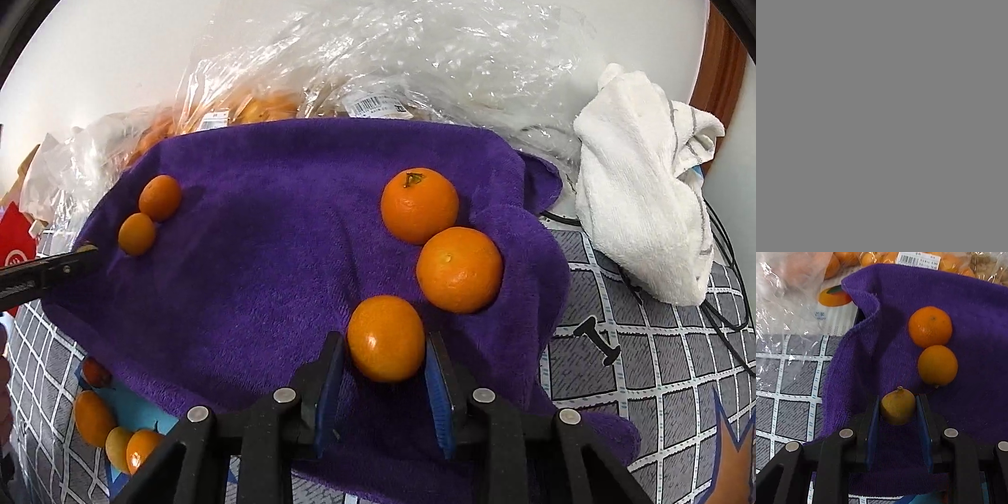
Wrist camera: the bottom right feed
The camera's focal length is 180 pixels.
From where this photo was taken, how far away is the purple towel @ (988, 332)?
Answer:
approximately 19.3 cm
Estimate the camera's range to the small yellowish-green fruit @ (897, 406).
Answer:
approximately 10.5 cm
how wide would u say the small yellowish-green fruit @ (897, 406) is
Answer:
approximately 2.3 cm
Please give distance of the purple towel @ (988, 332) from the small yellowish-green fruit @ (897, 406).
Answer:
approximately 15.0 cm
